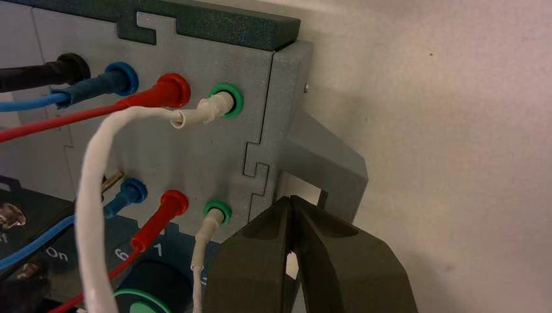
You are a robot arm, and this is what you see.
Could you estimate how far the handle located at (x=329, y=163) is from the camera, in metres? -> 0.105 metres from the camera.
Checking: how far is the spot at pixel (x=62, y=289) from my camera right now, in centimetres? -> Estimated at 19.7 centimetres.
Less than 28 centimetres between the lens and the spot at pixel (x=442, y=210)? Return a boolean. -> True
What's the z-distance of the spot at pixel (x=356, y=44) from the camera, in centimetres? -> Close to 12.0 centimetres.
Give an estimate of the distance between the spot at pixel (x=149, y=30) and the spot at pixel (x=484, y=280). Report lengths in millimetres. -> About 204 millimetres, straight-line.
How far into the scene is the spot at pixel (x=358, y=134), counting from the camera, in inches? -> Depth: 5.4 inches.
